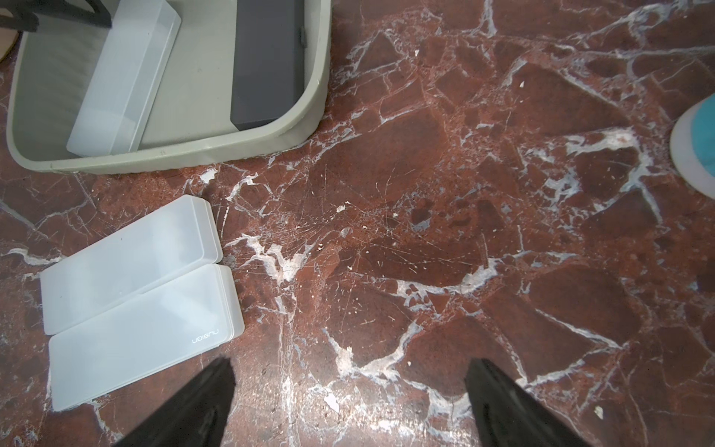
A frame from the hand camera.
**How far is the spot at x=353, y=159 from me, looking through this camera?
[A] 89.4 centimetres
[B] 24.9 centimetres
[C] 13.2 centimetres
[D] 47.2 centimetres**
[B] 24.9 centimetres

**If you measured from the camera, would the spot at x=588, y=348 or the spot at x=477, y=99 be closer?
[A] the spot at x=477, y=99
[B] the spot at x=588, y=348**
[B] the spot at x=588, y=348

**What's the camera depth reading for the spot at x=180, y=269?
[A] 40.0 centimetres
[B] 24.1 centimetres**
[B] 24.1 centimetres

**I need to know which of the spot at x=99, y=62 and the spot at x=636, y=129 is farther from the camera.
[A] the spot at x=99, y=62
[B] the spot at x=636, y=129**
[A] the spot at x=99, y=62

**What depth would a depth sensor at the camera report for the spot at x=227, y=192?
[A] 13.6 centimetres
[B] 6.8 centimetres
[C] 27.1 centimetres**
[C] 27.1 centimetres

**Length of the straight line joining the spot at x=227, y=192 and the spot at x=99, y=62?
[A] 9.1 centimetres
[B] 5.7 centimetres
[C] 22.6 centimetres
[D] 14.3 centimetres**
[C] 22.6 centimetres

